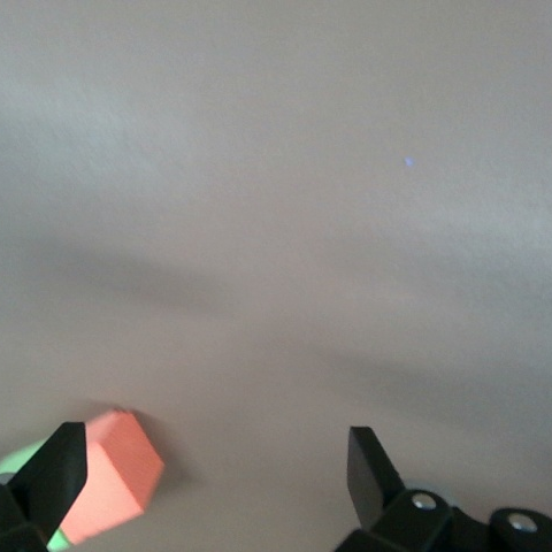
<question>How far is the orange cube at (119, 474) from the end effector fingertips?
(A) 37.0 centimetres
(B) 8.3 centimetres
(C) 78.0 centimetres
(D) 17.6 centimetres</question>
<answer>(D)</answer>
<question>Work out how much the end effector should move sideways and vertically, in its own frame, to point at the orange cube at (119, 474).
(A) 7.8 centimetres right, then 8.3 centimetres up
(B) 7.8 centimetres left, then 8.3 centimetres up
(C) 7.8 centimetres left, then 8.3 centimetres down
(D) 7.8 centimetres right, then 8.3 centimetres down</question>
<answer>(C)</answer>
